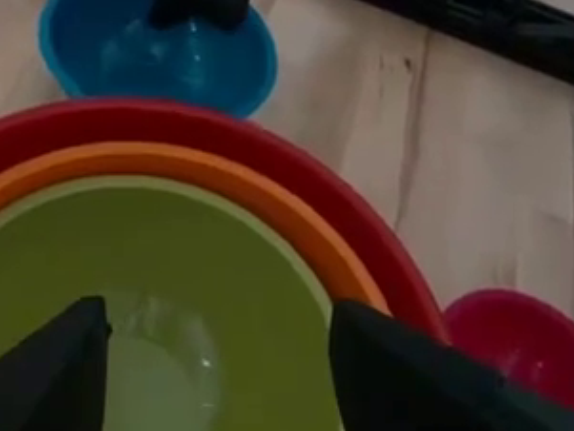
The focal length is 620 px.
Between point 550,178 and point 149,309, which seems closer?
point 149,309

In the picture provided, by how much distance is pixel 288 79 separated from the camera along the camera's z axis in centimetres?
49.4

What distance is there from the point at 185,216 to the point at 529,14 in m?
0.441

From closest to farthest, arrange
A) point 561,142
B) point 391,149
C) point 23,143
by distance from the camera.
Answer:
point 23,143 < point 391,149 < point 561,142

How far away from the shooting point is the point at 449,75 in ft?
1.836

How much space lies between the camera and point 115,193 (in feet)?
0.951

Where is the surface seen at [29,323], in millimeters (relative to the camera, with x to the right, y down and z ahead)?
(-121, 51, 275)

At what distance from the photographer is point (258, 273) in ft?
0.995

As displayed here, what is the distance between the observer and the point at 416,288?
29.5 centimetres

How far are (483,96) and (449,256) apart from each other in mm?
175

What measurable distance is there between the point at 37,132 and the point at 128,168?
47 millimetres

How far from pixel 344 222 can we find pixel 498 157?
0.258 m

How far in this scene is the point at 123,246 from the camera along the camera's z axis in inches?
11.73

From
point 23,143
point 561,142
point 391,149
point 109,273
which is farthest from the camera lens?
point 561,142

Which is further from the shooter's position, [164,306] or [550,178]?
[550,178]

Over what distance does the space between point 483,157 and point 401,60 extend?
4.27 inches

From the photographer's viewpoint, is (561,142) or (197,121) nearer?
(197,121)

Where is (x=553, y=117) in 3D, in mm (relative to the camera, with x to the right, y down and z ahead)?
(222, -83, 573)

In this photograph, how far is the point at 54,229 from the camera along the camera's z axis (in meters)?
0.277

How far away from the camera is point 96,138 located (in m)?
0.291

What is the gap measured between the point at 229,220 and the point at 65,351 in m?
0.229

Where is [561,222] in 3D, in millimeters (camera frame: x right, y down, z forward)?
(202, 5, 506)

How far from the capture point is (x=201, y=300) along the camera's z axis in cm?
30.7
